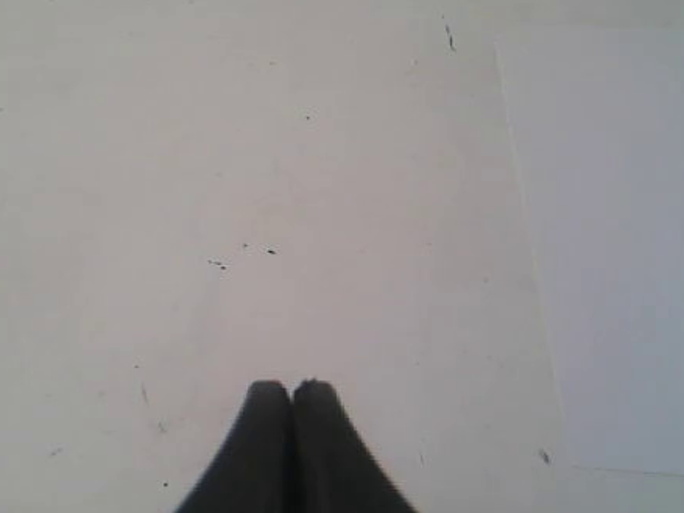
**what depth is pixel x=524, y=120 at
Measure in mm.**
369

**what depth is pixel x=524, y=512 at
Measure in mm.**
245

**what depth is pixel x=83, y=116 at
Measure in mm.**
356

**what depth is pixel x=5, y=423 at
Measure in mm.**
254

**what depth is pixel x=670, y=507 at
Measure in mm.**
250

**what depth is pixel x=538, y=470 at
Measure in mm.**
255

